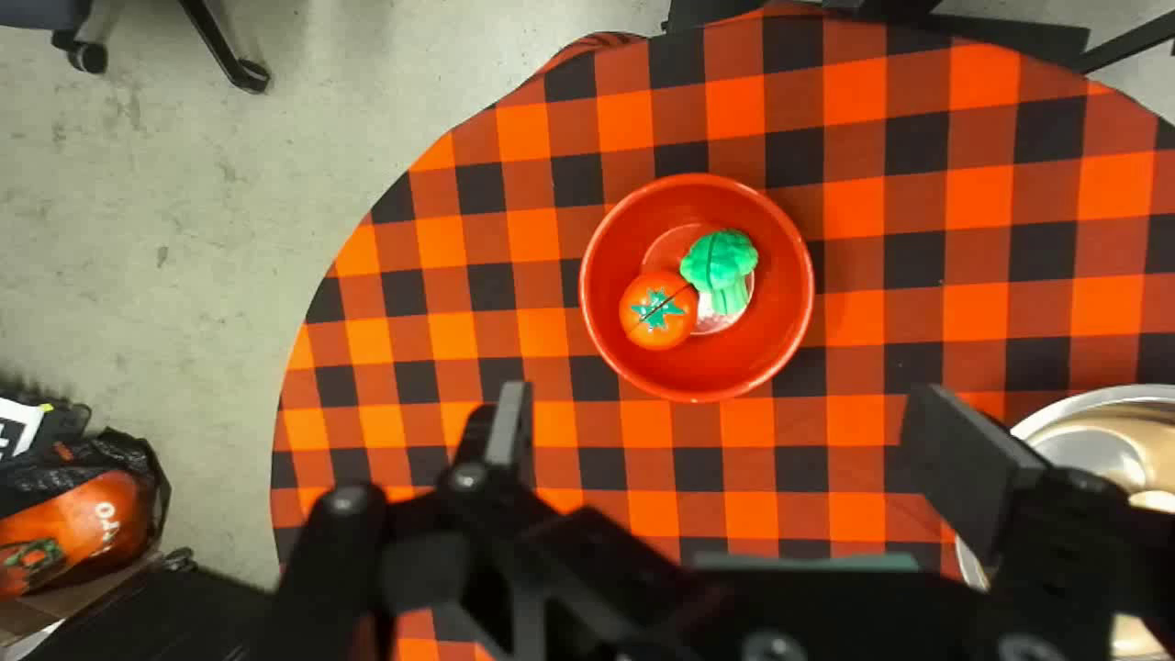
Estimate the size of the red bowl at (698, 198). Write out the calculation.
Real size ≈ 17.3 cm
Edge pixels: (578, 288), (814, 288)
Size in the image = 814 − 578 = 236 px
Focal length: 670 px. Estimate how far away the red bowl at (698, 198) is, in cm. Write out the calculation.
Depth = focal length × real size / size in the image = 670 × 17.3 / 236 = 49.1 cm
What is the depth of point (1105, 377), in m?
0.477
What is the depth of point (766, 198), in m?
0.463
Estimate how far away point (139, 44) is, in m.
1.603
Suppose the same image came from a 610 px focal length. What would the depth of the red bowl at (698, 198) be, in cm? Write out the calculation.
Depth = focal length × real size / size in the image = 610 × 17.3 / 236 = 44.7 cm
